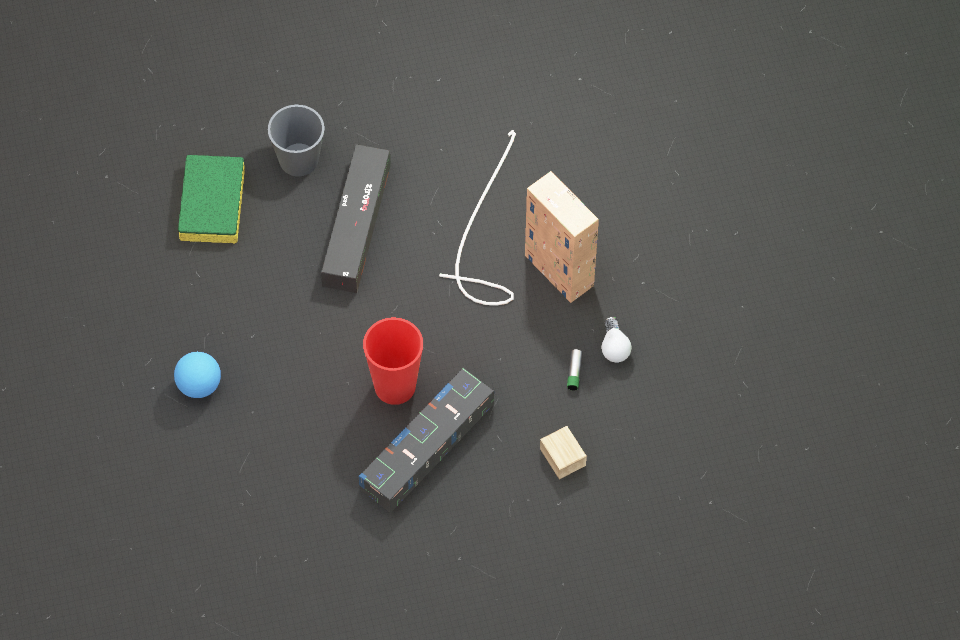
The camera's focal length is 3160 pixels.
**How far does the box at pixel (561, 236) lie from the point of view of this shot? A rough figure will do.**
Roughly 13 ft from the viewpoint.

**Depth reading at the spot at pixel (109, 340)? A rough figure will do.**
Maybe 13 ft.

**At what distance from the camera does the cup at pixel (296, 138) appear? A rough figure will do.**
Its depth is about 13 ft.

